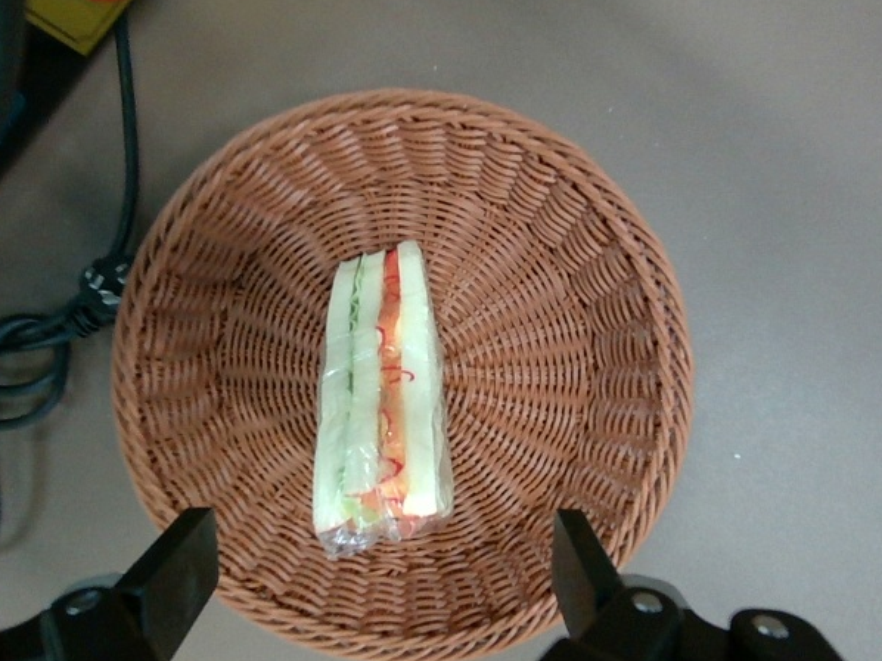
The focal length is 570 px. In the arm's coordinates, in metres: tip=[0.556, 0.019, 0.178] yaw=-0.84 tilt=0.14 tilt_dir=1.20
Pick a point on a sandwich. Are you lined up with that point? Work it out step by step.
Sandwich: at (381, 400)
Where the gripper would land: (408, 461)
Offset right in the picture ≈ -0.013 m
Offset up in the picture ≈ 0.021 m
Picture right, in the arm's axes = (cos(yaw), sin(yaw)) = (cos(-0.84), sin(-0.84)) = (0.667, -0.745)
Picture up, in the arm's axes = (-sin(yaw), cos(yaw)) = (0.745, 0.667)
Move = offset right · picture right + offset up · picture up = -0.013 · (0.667, -0.745) + 0.021 · (0.745, 0.667) = (0.007, 0.024) m
New position = tip + move = (0.556, 0.019) + (0.007, 0.024) = (0.563, 0.043) m
Length of the move = √(0.007² + 0.024²) = 0.025 m
Lined up (within 0.02 m)? 0.025 ≥ 0.02, so no
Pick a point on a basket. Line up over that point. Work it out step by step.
Basket: at (575, 267)
Where the gripper would land: (408, 461)
Offset right in the picture ≈ 0.083 m
Offset up in the picture ≈ 0.081 m
Picture right, in the arm's axes = (cos(yaw), sin(yaw)) = (cos(-0.84), sin(-0.84)) = (0.667, -0.745)
Picture up, in the arm's axes = (-sin(yaw), cos(yaw)) = (0.745, 0.667)
Move = offset right · picture right + offset up · picture up = 0.083 · (0.667, -0.745) + 0.081 · (0.745, 0.667) = (0.116, -0.008) m
New position = tip + move = (0.556, 0.019) + (0.116, -0.008) = (0.672, 0.011) m
Length of the move = √(0.116² + (-0.008)²) = 0.116 m
Lined up before moving (within 0.02 m)? 0.116 ≥ 0.02, so no
